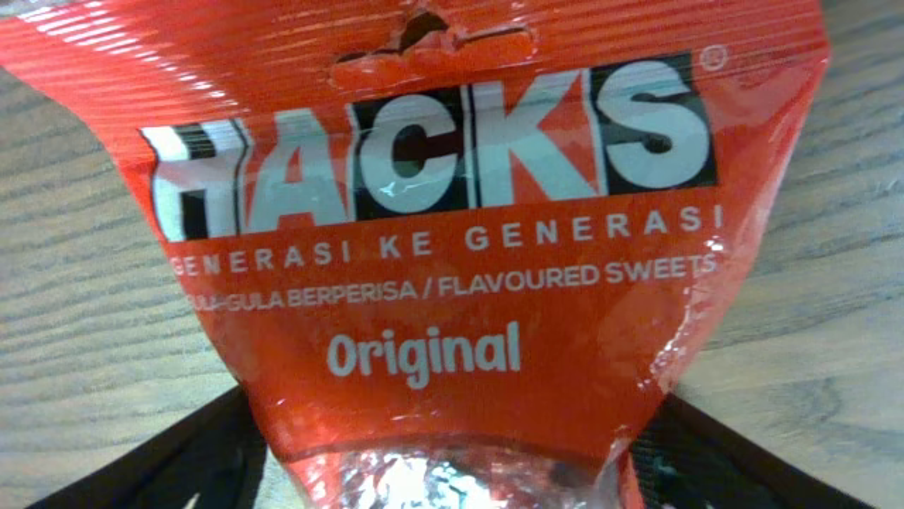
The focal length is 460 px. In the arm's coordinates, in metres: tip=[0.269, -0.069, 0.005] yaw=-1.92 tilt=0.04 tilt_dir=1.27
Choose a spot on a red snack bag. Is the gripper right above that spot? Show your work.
Red snack bag: pixel (454, 184)
Where the gripper would land: (446, 420)
Offset right in the image ≈ 0.000 m
Offset up in the image ≈ 0.051 m
Image right, in the arm's axes = (cos(yaw), sin(yaw)) = (cos(-1.92), sin(-1.92)) = (-0.342, -0.940)
Image up, in the arm's axes = (-sin(yaw), cos(yaw)) = (0.940, -0.342)
Move = offset right * image right + offset up * image up = 0.000 * (-0.342, -0.940) + 0.051 * (0.940, -0.342) = (0.048, -0.017) m
New position = tip + move = (0.269, -0.069) + (0.048, -0.017) = (0.317, -0.086) m
Distance to move = sqrt(0.048^2 + (-0.017)^2) = 0.051 m
Lined up (within 0.02 m)? 0.051 >= 0.02, so no
